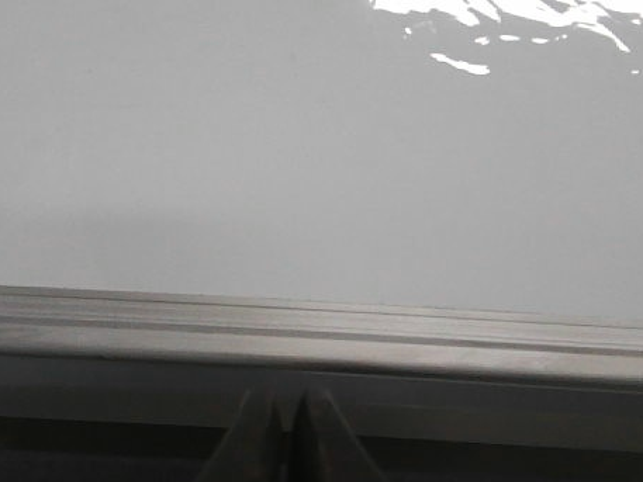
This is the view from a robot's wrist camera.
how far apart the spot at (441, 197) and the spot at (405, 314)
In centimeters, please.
3.8 cm
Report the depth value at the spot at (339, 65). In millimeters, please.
221 mm
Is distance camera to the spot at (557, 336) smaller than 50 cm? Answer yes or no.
Yes
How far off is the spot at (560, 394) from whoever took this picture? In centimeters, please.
20.8 cm
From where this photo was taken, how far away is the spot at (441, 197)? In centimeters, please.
21.8 cm
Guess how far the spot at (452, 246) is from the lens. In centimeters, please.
21.6 cm
